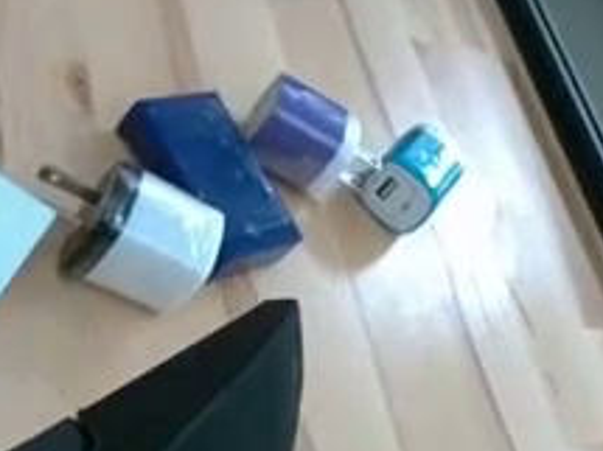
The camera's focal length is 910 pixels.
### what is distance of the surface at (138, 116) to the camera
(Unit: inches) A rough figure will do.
12

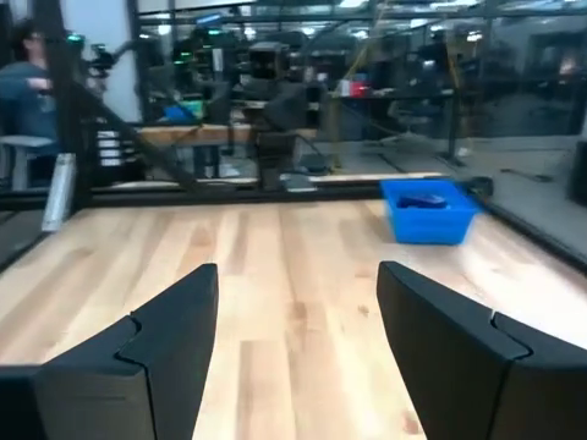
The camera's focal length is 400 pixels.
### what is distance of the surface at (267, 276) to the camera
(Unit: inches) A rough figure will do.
19

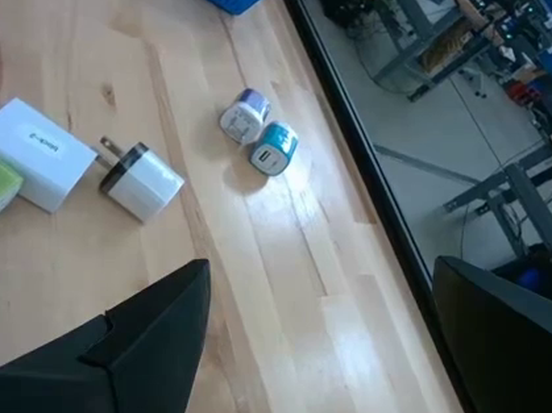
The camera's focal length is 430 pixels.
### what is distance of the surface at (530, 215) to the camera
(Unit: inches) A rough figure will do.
98

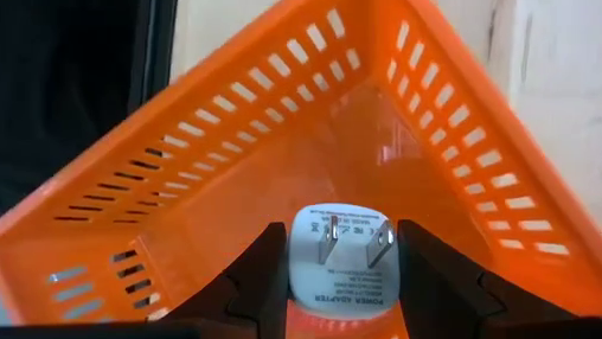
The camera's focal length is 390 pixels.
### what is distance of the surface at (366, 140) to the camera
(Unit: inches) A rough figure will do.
6

